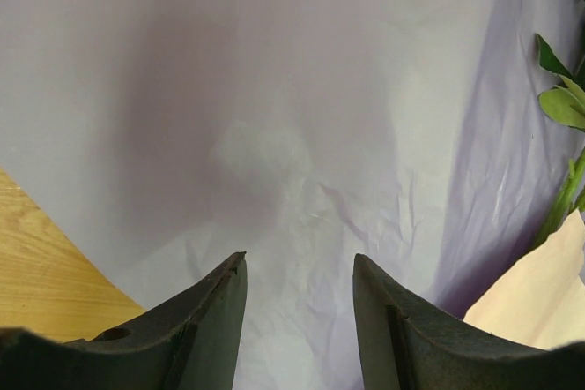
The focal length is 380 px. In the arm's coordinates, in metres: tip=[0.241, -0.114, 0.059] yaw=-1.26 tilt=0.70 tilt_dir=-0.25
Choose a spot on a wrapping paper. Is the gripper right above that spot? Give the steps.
Wrapping paper: pixel (301, 131)
Going straight down, the gripper lands at: (256, 219)
Gap right in the picture: about 0.024 m
Gap up in the picture: about 0.044 m
Picture right, in the arm's axes = (cos(yaw), sin(yaw)) = (cos(-1.26), sin(-1.26)) = (0.306, -0.952)
Picture up, in the arm's axes = (-sin(yaw), cos(yaw)) = (0.952, 0.306)
Move = gap right * picture right + gap up * picture up = 0.024 * (0.306, -0.952) + 0.044 * (0.952, 0.306) = (0.049, -0.009) m
Goal = tip + move = (0.241, -0.114) + (0.049, -0.009) = (0.290, -0.123) m
Length of the move = sqrt(0.049^2 + (-0.009)^2) = 0.050 m
Lined up (within 0.02 m)? 0.050 >= 0.02, so no
